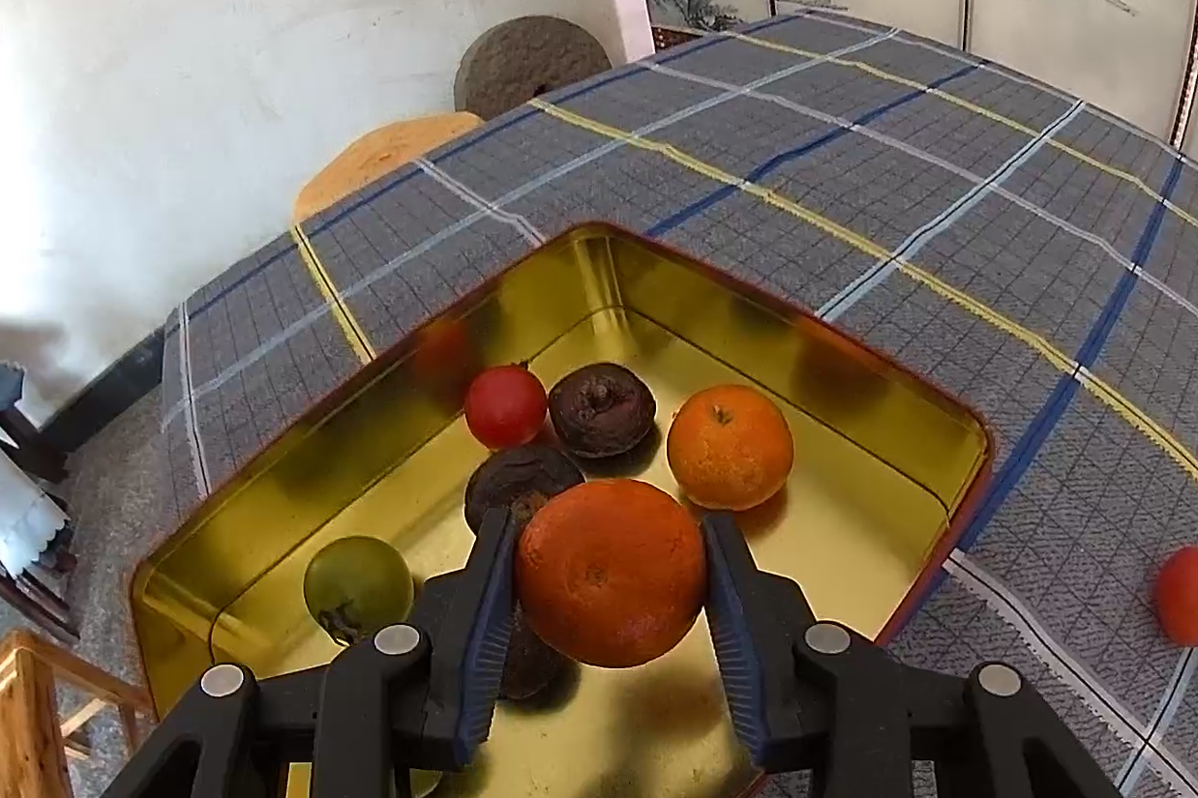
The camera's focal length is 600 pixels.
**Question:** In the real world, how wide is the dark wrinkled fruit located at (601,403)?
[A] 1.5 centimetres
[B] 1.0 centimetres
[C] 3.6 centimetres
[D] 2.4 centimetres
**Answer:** C

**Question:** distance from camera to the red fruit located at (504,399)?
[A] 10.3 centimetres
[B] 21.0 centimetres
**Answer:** B

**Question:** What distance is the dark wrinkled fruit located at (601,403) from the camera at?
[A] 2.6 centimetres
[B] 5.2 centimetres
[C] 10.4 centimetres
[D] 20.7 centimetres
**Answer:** D

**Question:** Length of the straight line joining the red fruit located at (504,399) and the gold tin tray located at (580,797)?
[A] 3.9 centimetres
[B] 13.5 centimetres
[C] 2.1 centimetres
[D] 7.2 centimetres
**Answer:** B

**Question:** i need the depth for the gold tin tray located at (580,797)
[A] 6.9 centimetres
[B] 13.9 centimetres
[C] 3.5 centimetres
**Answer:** B

